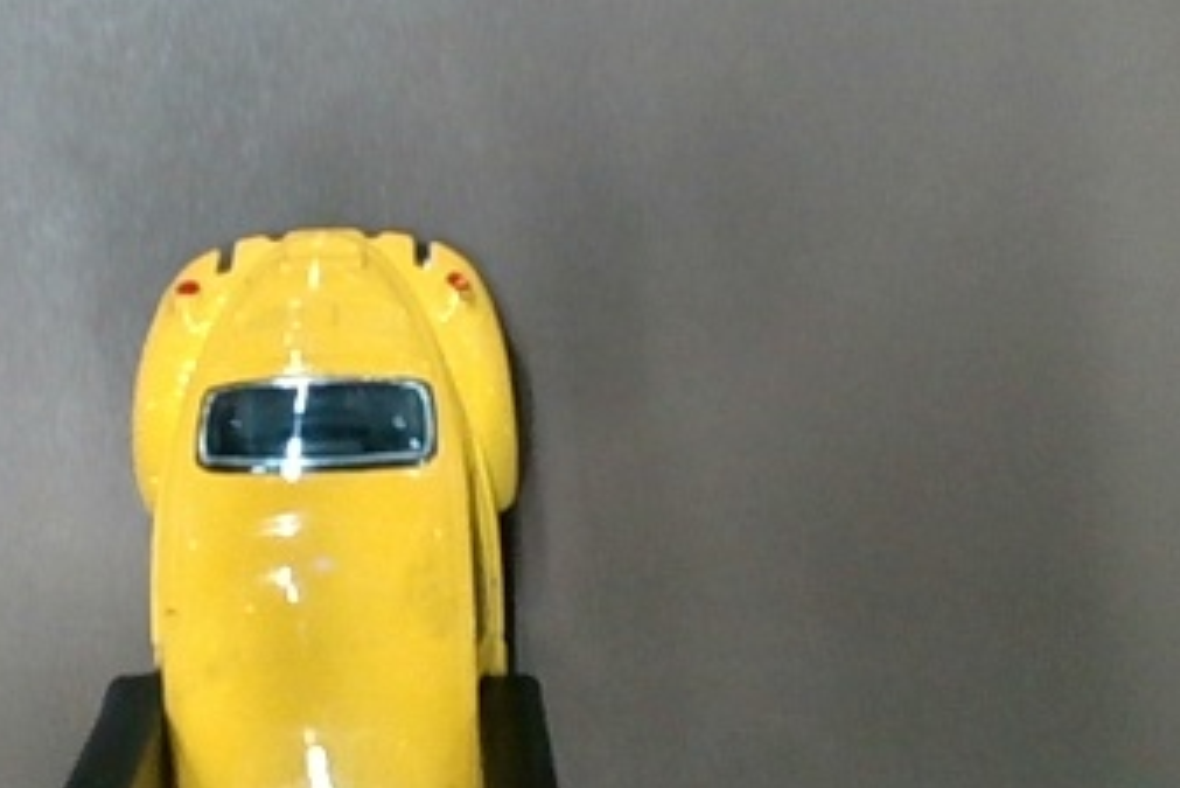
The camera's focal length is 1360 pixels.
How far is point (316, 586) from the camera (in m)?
0.143
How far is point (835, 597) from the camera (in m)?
0.183
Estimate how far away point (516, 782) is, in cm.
13.2
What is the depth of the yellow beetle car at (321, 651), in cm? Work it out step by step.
Physical size ≈ 3.9 cm
Edges: (155, 651), (505, 651)
Size in pixels = 505 - 155 = 350 px
Distance = focal length * physical size / size in pixels = 1360 * 3.9 / 350 = 15.2 cm
